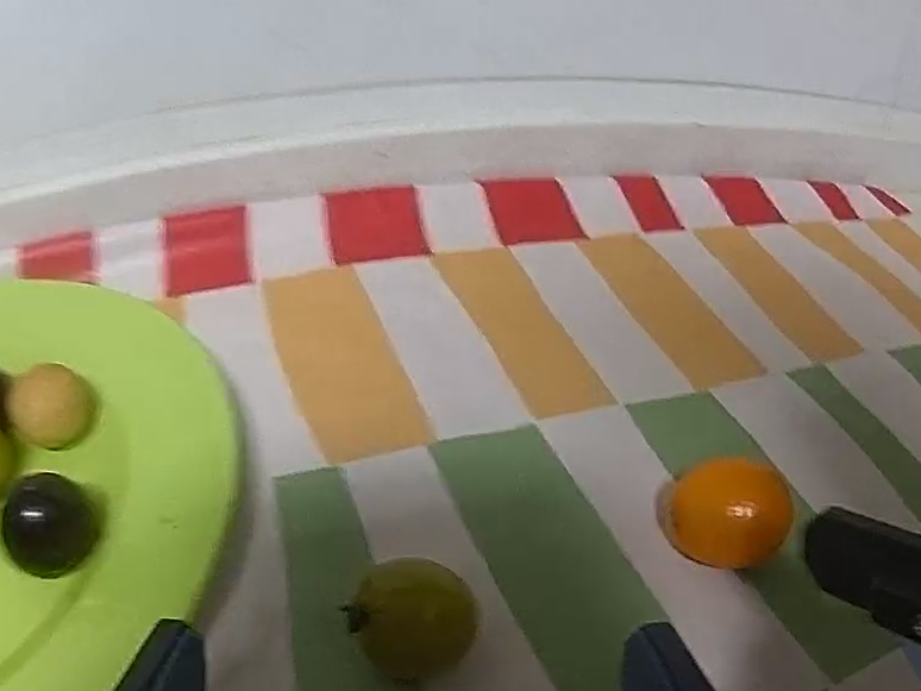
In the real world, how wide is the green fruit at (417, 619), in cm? I'd estimate 2.8 centimetres.
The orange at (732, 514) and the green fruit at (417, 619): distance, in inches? Just about 3.4 inches.
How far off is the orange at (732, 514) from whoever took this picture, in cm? That's 17.7 centimetres.
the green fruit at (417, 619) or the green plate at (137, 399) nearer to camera That would be the green fruit.
